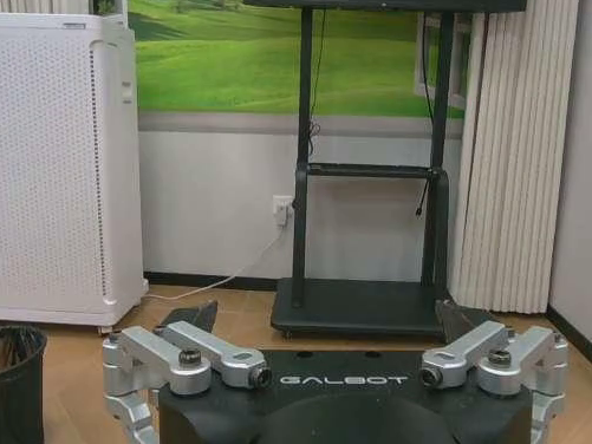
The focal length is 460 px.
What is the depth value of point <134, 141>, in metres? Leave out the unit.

1.664

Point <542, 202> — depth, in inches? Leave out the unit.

67.5

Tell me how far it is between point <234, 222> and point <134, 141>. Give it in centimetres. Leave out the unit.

55.2

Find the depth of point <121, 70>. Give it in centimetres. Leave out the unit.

153.0

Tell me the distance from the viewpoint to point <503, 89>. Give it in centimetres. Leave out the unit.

163.5

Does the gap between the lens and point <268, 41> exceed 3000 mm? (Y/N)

N.

